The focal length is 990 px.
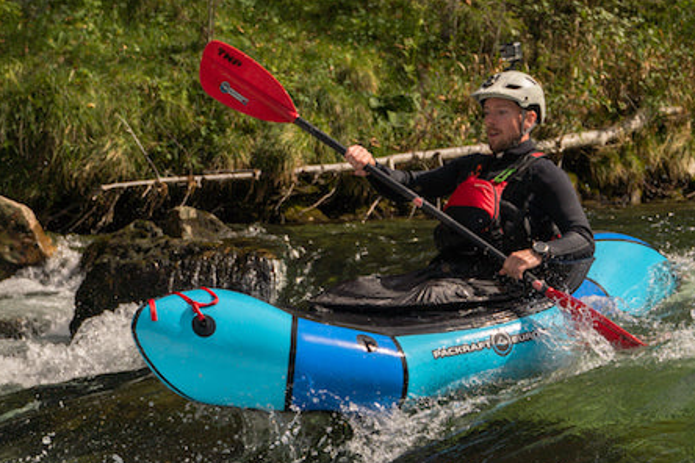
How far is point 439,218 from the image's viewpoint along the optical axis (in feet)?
14.6

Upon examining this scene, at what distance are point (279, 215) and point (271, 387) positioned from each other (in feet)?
15.7

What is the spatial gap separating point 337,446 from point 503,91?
180 cm

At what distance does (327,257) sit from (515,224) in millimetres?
2500

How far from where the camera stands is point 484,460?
334 centimetres

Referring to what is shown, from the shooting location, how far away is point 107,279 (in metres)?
5.63

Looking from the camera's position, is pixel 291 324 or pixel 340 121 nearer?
pixel 291 324

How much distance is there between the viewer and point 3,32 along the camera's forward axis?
9.21m

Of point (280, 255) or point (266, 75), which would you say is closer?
point (266, 75)

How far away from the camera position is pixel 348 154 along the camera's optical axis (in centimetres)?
473

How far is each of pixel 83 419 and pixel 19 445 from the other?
0.31 meters

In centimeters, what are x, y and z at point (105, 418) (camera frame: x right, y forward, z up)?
(-98, 398, -76)

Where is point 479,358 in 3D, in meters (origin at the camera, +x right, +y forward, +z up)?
(0.55, 4.06, -0.53)

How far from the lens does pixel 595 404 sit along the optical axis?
3.73 meters

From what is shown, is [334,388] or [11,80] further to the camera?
[11,80]

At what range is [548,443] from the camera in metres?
3.40

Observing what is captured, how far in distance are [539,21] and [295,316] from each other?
8360 millimetres

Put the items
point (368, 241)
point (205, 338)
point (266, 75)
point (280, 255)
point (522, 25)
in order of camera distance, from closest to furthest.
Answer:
point (205, 338) → point (266, 75) → point (280, 255) → point (368, 241) → point (522, 25)

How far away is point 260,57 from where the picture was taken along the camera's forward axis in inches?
385

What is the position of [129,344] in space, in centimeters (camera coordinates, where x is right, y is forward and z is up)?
(-113, 510, -59)

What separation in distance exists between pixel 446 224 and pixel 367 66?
576 cm

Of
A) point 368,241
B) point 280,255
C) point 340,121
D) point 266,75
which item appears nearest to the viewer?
point 266,75

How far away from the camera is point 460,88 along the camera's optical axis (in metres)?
10.4
